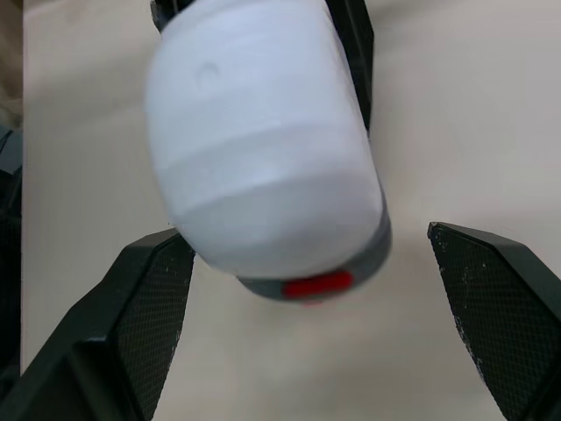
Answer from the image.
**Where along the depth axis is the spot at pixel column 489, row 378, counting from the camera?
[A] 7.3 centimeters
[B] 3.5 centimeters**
A

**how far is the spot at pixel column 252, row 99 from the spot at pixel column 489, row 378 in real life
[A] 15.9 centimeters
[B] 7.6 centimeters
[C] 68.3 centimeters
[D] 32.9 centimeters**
B

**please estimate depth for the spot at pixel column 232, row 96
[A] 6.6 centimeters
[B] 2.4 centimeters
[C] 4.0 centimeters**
A

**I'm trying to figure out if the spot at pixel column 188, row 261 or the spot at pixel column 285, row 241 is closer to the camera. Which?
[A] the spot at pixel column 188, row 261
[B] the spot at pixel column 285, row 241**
B

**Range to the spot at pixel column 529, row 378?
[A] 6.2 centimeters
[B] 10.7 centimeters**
A

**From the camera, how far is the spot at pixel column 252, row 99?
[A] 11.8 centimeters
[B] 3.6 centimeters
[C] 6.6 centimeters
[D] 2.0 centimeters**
C

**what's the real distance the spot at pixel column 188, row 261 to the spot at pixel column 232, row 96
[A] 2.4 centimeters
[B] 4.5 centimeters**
B

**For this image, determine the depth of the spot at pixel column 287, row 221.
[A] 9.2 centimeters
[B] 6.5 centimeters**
B

